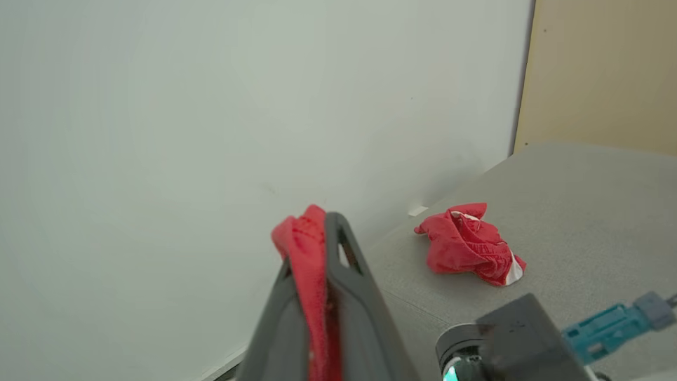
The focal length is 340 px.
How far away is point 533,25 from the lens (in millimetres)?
1297

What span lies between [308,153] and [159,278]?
38.3 centimetres

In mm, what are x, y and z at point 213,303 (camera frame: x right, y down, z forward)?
(-249, 226, 664)

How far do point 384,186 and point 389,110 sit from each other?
0.20 m

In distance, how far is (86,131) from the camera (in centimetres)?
45.7

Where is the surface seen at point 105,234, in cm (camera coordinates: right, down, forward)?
(-36.1, 6.7, 50.1)

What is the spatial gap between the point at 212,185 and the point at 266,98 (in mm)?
195

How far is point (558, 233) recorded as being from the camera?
654mm

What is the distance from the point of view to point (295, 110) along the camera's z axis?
27.52 inches

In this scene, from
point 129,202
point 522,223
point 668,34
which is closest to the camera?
point 129,202

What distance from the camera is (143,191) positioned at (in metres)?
0.53

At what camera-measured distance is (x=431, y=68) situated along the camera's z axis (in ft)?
3.21

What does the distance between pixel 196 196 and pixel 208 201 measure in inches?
0.99

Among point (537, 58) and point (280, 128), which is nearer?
point (280, 128)

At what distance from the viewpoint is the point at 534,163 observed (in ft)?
3.22

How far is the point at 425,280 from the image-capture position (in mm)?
594

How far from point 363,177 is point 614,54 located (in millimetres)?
974

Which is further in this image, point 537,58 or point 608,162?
point 537,58

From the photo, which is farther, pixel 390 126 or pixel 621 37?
pixel 621 37

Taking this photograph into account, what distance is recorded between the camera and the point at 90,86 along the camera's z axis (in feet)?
1.47

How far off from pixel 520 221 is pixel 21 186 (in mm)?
846

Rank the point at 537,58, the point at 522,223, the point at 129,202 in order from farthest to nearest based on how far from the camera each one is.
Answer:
the point at 537,58 → the point at 522,223 → the point at 129,202

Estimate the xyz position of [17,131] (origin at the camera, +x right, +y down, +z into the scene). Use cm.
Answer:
(-41.4, -7.7, 40.3)
